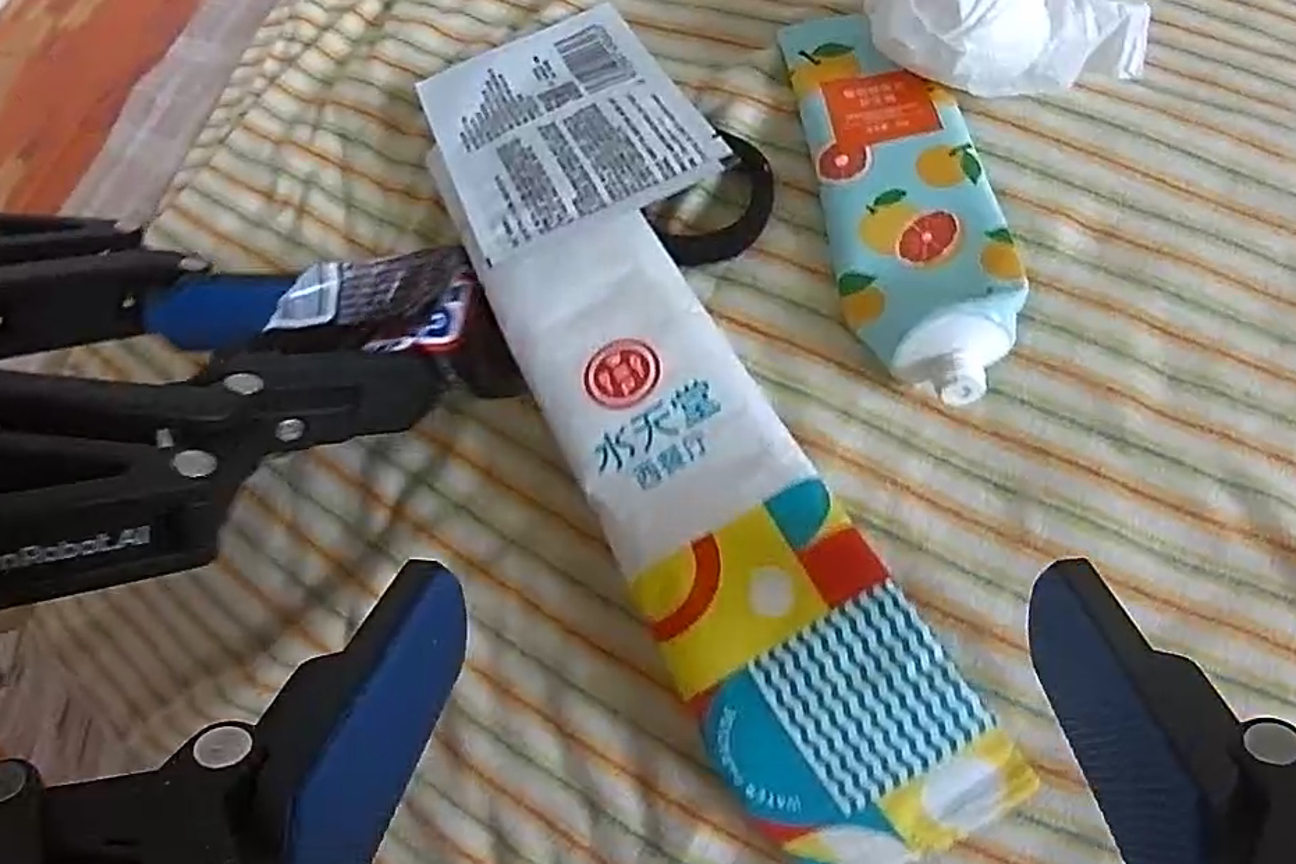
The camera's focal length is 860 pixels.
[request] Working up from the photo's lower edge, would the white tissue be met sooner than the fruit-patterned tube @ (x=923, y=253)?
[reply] no
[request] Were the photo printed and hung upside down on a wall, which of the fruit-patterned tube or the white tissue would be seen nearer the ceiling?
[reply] the fruit-patterned tube
